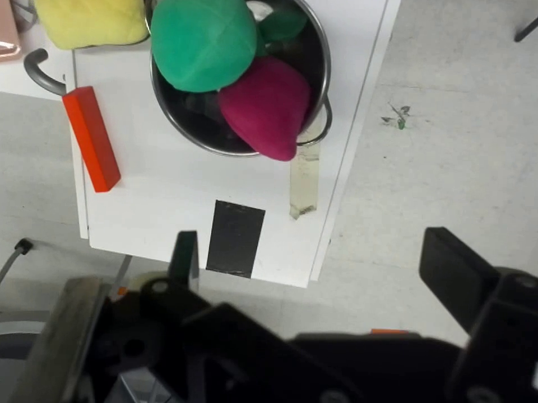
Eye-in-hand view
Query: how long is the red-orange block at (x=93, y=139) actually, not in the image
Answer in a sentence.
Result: Tip to tip, the red-orange block at (x=93, y=139) measures about 91 millimetres.
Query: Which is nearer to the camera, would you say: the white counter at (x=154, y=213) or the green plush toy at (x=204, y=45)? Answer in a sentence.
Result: Between the white counter at (x=154, y=213) and the green plush toy at (x=204, y=45), the one that comes first in depth is the green plush toy.
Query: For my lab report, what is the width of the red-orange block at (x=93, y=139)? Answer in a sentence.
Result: A grasp on the red-orange block at (x=93, y=139) requires a jaw opening of about 27 millimetres.
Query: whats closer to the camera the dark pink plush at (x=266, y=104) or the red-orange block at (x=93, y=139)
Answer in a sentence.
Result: The nearer to the camera, of the dark pink plush at (x=266, y=104) and the red-orange block at (x=93, y=139), is the dark pink plush.
